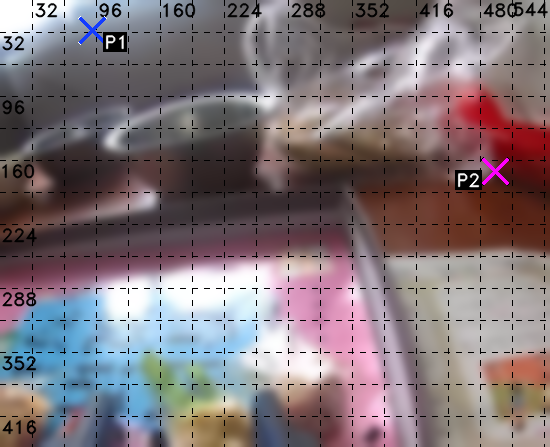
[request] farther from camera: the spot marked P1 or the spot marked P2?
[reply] the spot marked P1
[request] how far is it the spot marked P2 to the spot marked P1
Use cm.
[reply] approximately 127.0 cm
